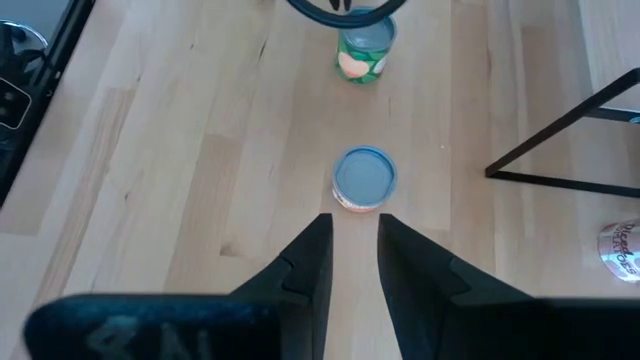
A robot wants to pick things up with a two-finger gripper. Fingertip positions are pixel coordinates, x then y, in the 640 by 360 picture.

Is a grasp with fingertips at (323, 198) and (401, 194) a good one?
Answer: Yes

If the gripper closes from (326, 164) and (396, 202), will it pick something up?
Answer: Yes

